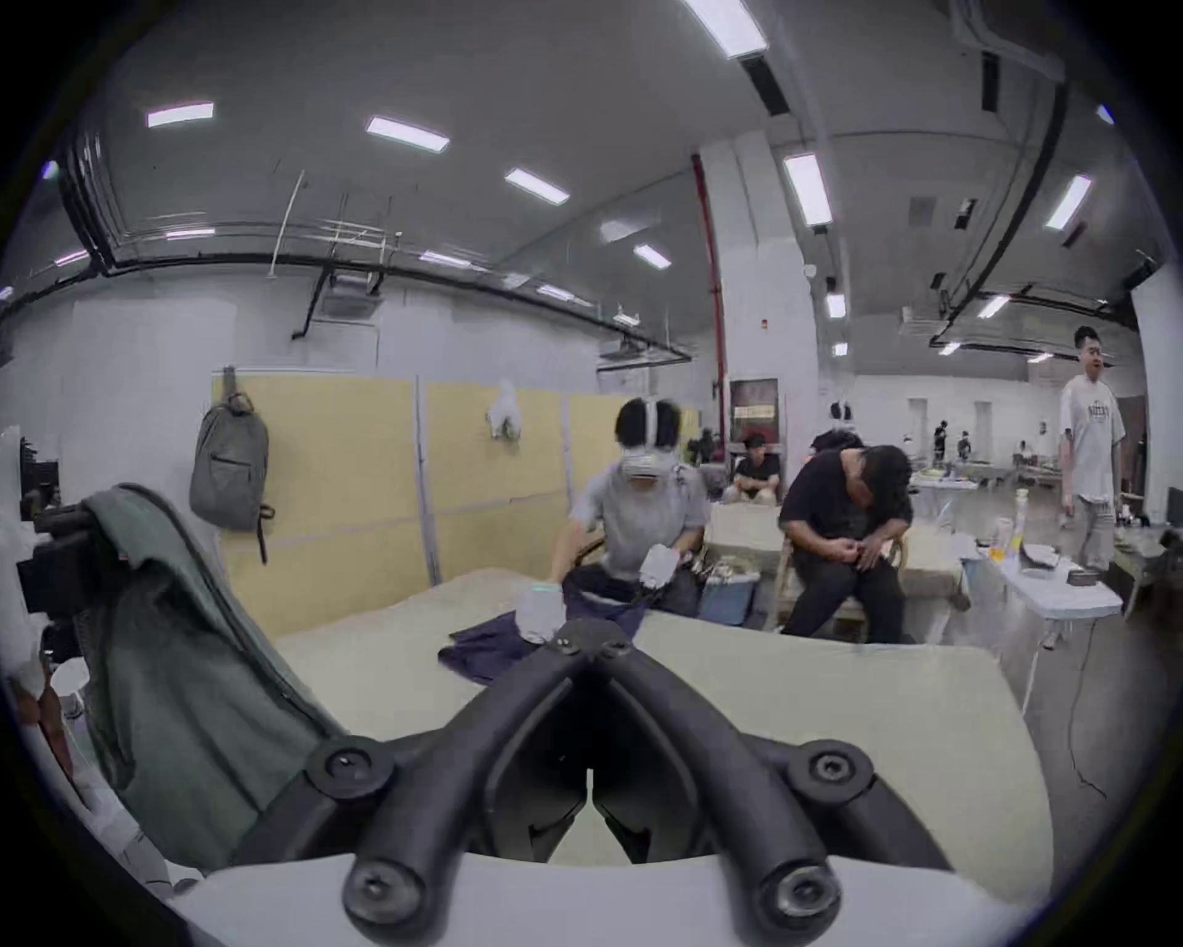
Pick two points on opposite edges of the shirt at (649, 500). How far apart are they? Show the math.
Real size ≈ 44.6 cm
Edges: (605, 536), (692, 467)
Apparent size = √((692 − 605)² + (536 − 467)²) = 111 px
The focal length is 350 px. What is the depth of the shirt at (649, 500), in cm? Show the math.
Distance = focal length × real size ÷ apparent size = 350 × 44.6 ÷ 111 = 140.6 cm
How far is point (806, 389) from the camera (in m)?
3.31
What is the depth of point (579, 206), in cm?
504.8
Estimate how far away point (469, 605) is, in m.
1.24
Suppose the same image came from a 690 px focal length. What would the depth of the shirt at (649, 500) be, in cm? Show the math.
Distance = focal length × real size ÷ apparent size = 690 × 44.6 ÷ 111 = 277.2 cm
